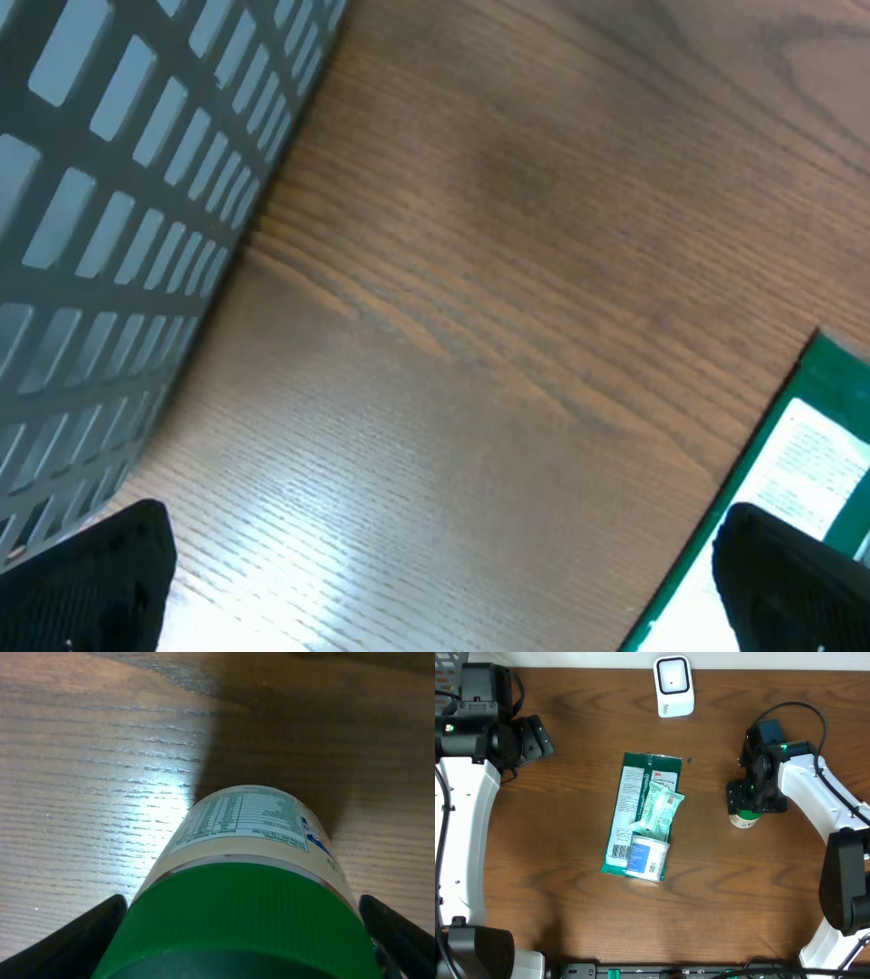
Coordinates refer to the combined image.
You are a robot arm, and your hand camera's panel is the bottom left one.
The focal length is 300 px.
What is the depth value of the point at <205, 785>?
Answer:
The point at <205, 785> has a depth from the camera of 125 millimeters.
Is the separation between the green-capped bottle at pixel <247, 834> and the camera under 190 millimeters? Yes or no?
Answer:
Yes.
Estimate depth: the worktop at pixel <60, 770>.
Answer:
The worktop at pixel <60, 770> sits 133 millimeters from the camera.
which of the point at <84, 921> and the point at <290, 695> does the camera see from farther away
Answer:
In terms of distance to the camera, between the point at <84, 921> and the point at <290, 695> the larger belongs to the point at <290, 695>.
